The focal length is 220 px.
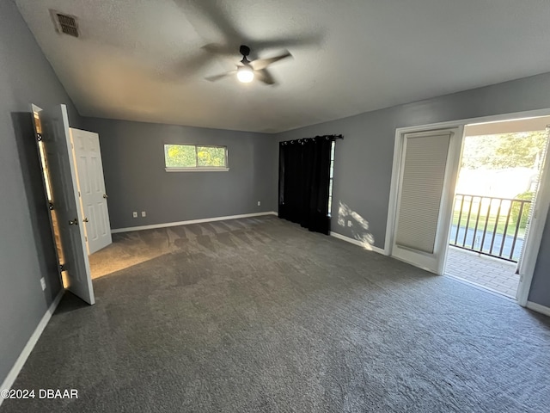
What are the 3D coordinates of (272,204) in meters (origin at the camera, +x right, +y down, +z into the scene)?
(-0.07, -0.07, 6.72)

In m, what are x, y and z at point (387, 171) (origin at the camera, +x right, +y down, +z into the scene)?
(1.88, -0.58, 3.62)

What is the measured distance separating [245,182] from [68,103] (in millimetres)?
3789

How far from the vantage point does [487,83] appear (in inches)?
96.1

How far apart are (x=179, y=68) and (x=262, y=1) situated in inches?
61.8

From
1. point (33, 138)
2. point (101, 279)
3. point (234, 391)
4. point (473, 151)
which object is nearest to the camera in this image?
point (234, 391)

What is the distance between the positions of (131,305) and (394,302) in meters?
2.85

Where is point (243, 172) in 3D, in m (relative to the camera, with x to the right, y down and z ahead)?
(-0.89, -0.96, 6.09)

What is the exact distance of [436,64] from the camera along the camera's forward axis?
2.32 meters

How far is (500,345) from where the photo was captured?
185 centimetres

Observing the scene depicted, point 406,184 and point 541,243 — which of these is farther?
point 406,184

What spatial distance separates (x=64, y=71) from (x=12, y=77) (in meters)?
1.36

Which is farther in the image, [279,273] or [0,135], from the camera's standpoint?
[279,273]

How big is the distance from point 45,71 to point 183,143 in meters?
2.71

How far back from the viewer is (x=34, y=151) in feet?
6.81

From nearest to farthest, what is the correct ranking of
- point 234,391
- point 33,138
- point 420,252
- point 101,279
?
point 234,391 → point 33,138 → point 101,279 → point 420,252

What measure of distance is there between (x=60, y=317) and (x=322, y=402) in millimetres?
2496

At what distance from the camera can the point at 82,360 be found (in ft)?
5.38

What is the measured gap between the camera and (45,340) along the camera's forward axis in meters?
1.82

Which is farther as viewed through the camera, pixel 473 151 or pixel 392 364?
pixel 473 151

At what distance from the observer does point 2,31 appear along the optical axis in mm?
1725

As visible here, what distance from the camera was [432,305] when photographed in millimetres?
2377

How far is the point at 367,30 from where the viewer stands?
2061mm
